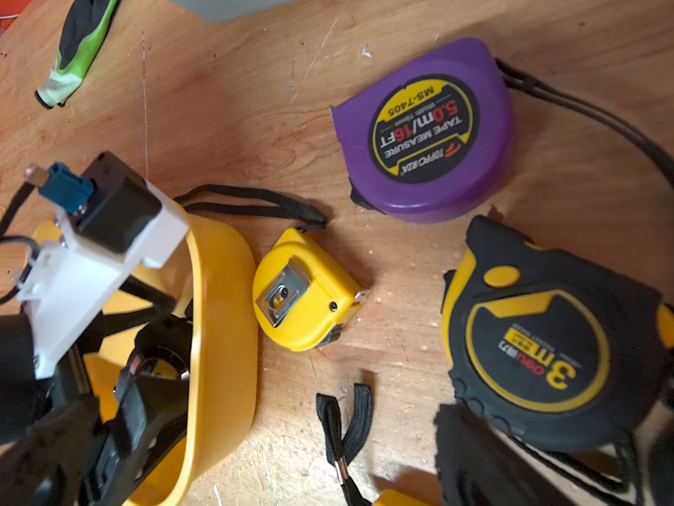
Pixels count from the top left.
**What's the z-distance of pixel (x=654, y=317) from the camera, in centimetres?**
I'd say 12.4 cm.

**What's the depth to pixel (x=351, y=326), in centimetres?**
Looks like 20.5 cm.

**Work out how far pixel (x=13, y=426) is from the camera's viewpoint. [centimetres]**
Roughly 14.6 cm from the viewpoint.

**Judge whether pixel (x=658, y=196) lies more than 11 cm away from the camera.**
yep

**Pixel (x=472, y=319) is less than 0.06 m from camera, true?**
nope

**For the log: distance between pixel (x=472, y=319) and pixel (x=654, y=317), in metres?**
That's roughly 0.046 m.

